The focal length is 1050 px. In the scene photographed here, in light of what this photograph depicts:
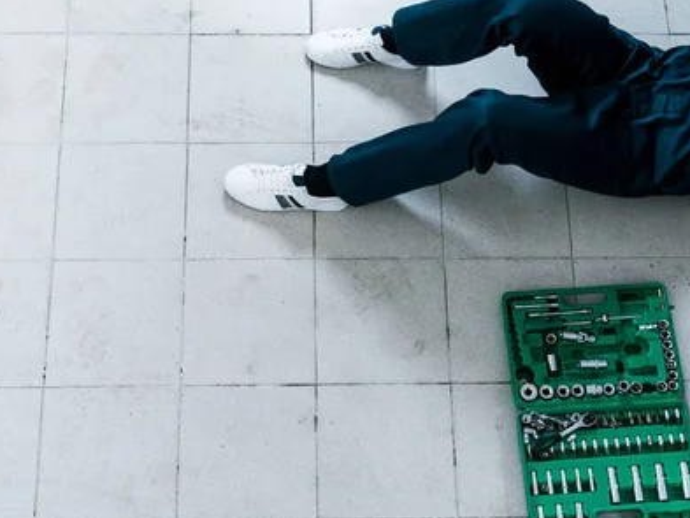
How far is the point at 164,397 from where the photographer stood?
8.26 ft

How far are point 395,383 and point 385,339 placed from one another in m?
0.11

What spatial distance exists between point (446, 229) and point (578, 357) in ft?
1.49

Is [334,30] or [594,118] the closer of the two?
[594,118]

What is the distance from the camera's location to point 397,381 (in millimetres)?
2548

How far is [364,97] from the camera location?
2.77 m

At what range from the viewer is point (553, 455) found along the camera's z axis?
97.5 inches

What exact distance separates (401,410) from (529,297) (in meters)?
0.42

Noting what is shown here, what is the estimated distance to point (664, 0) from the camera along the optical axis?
286cm

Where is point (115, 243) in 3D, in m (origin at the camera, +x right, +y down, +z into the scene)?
(-0.57, -0.04, 2.62)

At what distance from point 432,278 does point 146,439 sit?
0.80 m

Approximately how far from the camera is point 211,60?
9.10 ft

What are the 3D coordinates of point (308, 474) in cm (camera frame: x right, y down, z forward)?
(-9, 51, 248)

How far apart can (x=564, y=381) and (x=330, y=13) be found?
1159mm

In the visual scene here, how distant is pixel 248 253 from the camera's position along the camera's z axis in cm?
263

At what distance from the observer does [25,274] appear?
102 inches

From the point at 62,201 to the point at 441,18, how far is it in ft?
3.44

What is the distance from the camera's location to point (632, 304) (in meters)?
2.60

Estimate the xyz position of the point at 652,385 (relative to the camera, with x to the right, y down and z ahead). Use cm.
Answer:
(73, 30, 251)
